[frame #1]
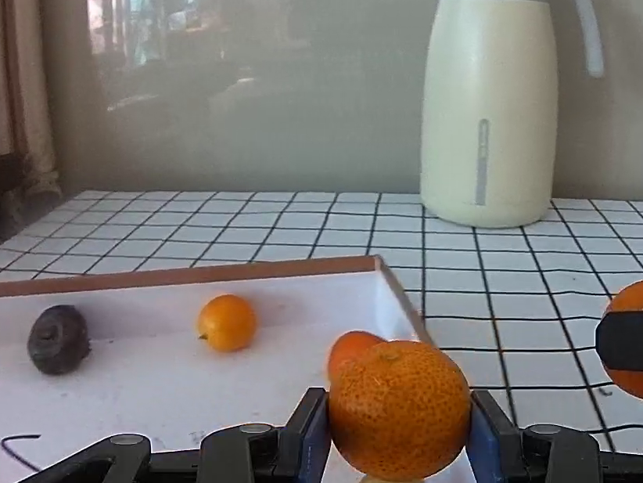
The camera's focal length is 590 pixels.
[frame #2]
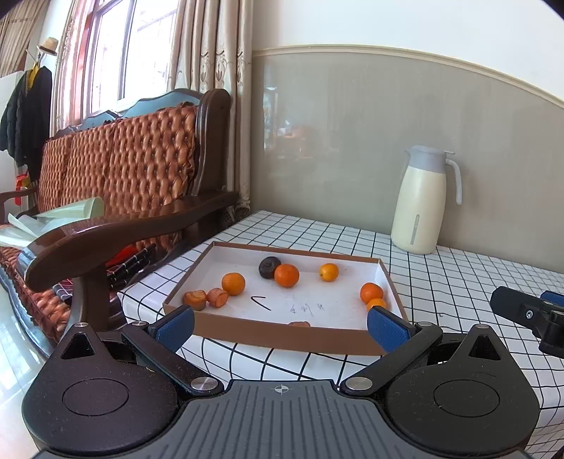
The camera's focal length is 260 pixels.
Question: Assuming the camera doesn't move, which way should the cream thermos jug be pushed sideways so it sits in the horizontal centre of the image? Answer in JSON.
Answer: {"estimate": "left"}

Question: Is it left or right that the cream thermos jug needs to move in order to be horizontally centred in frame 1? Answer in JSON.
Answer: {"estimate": "left"}

